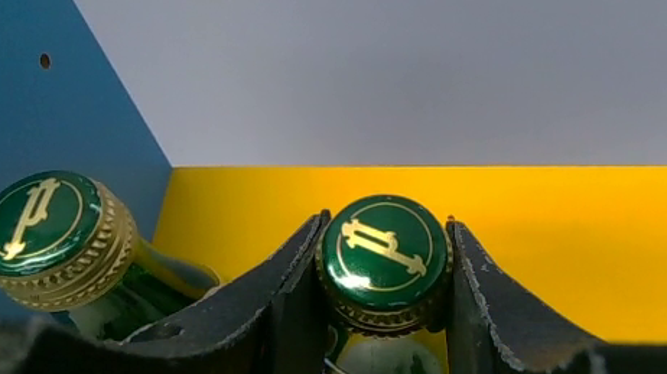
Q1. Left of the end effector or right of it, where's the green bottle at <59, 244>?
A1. Left

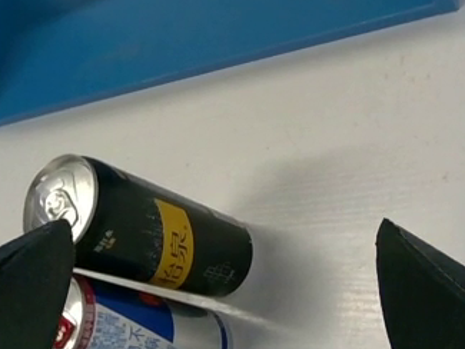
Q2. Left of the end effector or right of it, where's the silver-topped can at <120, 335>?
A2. Left

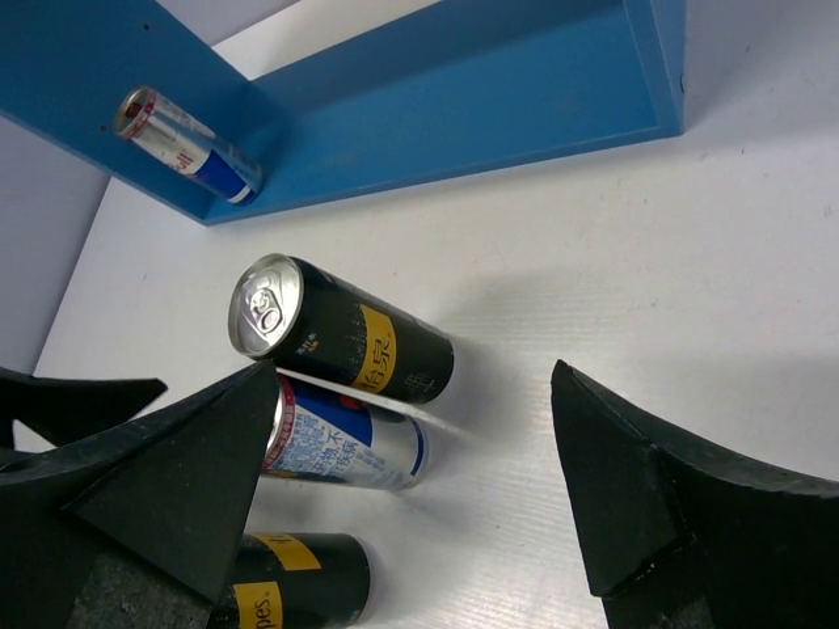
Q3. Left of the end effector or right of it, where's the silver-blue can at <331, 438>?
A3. Left

